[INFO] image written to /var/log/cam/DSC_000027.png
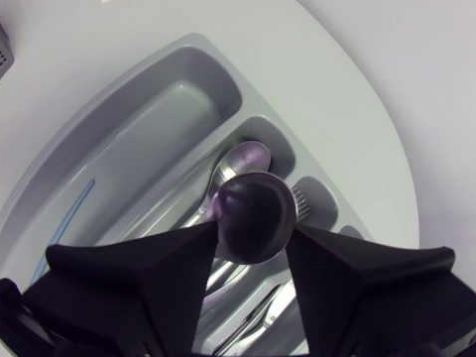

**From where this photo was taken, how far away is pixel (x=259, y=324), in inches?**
I'd say 8.2 inches.

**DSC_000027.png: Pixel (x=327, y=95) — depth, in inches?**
I'd say 10.9 inches.

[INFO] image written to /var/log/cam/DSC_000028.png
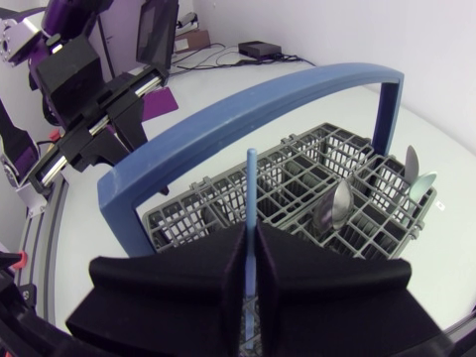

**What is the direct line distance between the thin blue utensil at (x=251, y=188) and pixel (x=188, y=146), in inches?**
About 1.6 inches apart.

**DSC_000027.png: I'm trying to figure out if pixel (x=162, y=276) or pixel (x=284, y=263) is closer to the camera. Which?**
Pixel (x=162, y=276), it seems.

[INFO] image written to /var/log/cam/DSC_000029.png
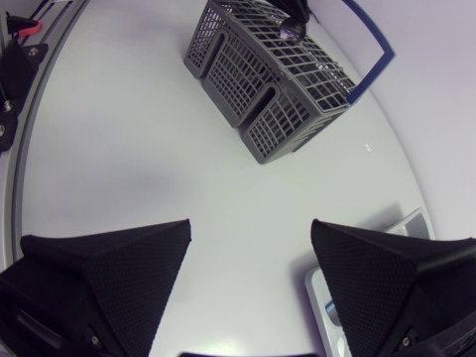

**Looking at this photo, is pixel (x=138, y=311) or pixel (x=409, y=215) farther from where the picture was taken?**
Farther: pixel (x=409, y=215)

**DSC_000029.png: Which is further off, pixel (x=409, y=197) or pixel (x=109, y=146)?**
Pixel (x=409, y=197), by depth.

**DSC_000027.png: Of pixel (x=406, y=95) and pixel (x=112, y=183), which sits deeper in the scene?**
The more distant is pixel (x=406, y=95).

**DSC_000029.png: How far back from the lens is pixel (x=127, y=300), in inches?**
About 2.3 inches from the camera.

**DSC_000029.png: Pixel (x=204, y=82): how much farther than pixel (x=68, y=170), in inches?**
About 4.4 inches.

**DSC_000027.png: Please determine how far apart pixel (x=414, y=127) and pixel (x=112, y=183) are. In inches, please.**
~18.3 inches

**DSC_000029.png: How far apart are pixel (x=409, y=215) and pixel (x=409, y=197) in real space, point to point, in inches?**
Just about 7.7 inches.

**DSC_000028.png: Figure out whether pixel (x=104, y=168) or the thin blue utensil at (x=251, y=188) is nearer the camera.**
It's the thin blue utensil at (x=251, y=188).

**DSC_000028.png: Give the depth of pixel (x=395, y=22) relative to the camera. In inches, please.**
Roughly 15.3 inches.

